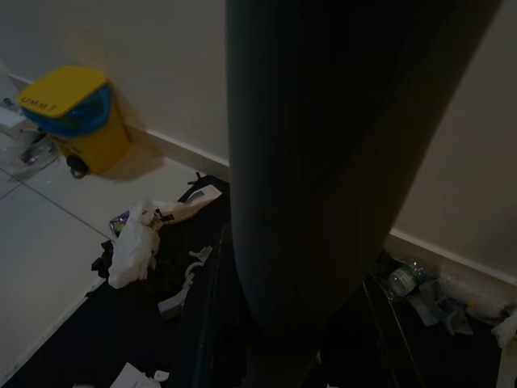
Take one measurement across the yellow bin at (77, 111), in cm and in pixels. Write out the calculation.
Real span ≈ 26.6 cm
Edge pixels: (47, 74), (116, 159)
Span in pixels = √((116 − 47)² + (159 − 74)²) = 109 px
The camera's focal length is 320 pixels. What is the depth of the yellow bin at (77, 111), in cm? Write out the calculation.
Depth = focal length × real span ÷ span in pixels = 320 × 26.6 ÷ 109 = 78.1 cm
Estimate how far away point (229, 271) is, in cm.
7.0
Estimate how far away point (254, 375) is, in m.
0.08
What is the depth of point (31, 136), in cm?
90.6
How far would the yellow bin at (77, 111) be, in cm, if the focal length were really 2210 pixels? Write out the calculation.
Depth = focal length × real span ÷ span in pixels = 2210 × 26.6 ÷ 109 = 539.3 cm
